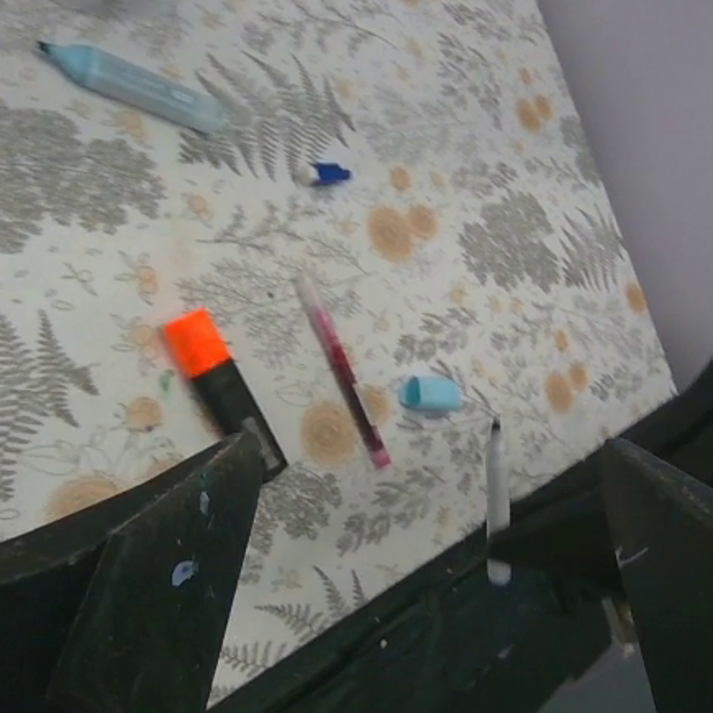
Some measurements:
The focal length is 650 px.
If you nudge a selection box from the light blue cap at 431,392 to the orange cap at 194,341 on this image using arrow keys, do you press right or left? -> Left
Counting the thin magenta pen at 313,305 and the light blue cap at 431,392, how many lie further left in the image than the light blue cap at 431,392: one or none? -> One
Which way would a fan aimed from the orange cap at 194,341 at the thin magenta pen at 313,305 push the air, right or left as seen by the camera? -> Right
